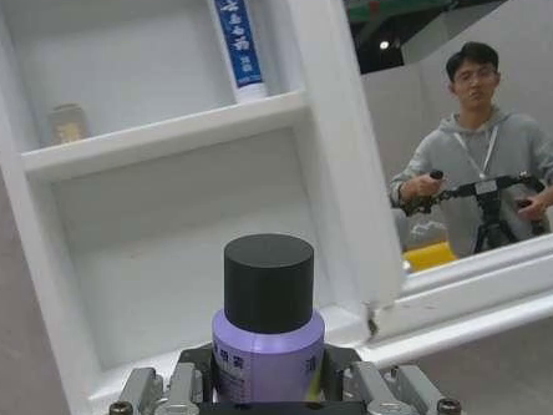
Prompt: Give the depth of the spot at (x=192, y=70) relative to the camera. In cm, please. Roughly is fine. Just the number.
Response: 49

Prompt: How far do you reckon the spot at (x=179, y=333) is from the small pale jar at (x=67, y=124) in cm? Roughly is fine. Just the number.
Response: 22

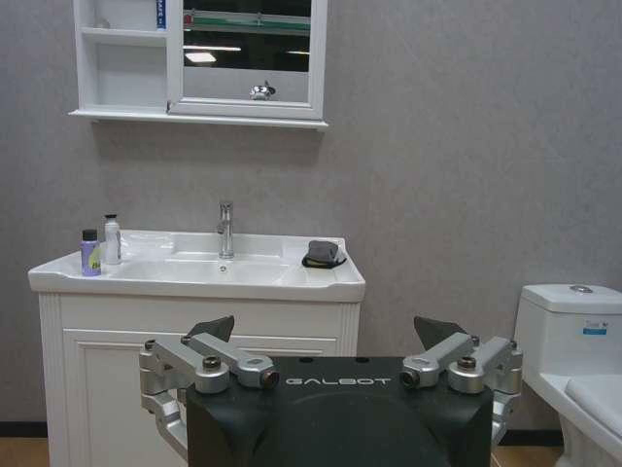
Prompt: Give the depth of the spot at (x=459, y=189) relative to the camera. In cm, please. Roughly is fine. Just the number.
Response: 134

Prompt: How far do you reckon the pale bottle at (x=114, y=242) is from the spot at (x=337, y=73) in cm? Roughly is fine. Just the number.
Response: 88

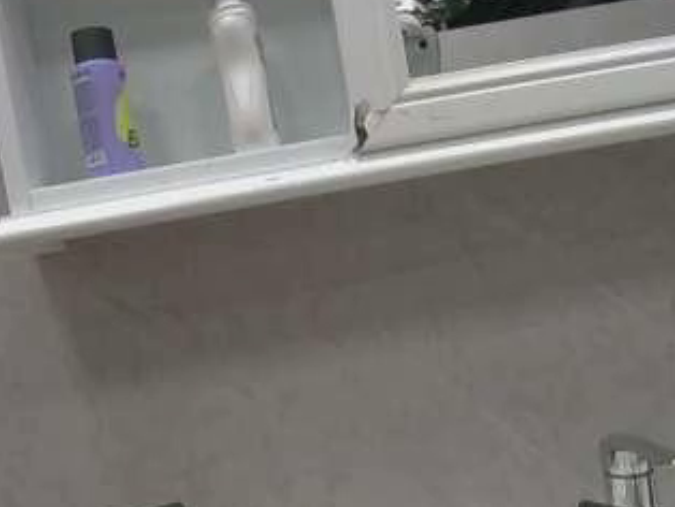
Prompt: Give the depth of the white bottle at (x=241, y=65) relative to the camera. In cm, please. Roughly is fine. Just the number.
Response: 69

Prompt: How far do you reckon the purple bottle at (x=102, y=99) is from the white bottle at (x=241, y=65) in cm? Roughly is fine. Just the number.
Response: 11

